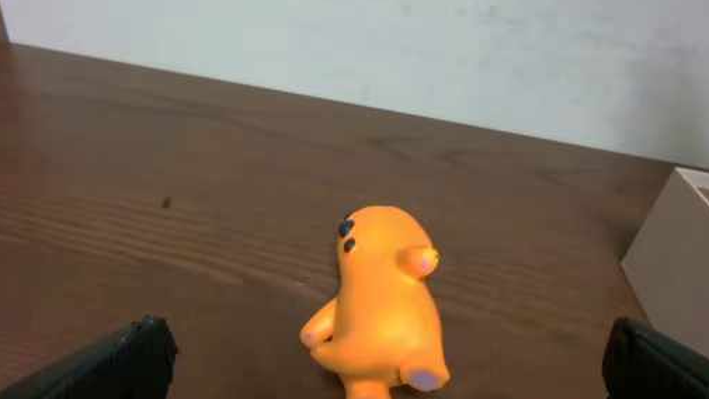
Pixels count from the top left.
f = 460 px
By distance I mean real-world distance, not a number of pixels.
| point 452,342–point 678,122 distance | 47.7 cm |
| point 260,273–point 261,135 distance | 21.3 cm |
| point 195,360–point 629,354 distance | 24.5 cm |
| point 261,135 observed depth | 50.8 cm |
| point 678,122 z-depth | 55.9 cm |
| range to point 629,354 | 9.0 cm |
